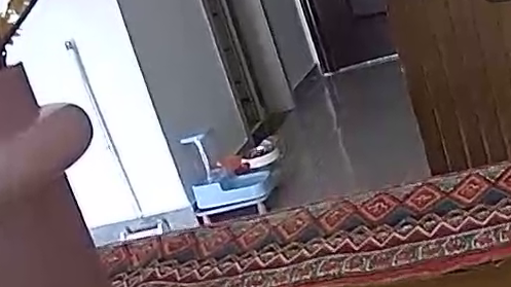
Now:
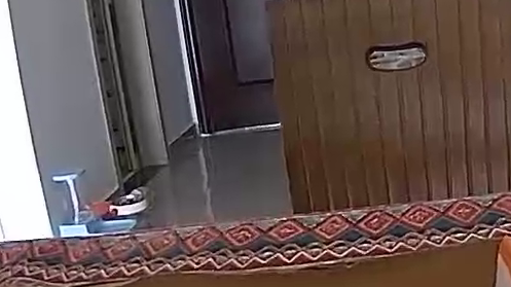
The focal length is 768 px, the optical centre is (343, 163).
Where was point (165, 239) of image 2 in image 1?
[297, 219]
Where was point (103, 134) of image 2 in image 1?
[225, 89]
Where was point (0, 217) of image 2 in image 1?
[133, 189]
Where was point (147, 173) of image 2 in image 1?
[275, 120]
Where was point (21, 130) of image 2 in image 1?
[141, 99]
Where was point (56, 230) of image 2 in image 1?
[189, 194]
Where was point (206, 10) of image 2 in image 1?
out of view
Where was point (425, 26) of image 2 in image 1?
out of view
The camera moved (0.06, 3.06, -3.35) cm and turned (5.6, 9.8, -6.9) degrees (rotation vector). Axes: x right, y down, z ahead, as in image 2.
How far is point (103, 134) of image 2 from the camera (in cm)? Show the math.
In image 1: (225, 89)
Lens distortion: too large to triangulate
Depth ≈ 339.7 cm
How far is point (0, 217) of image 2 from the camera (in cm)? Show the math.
In image 1: (133, 189)
Lens distortion: too large to triangulate
Depth ≈ 279.9 cm
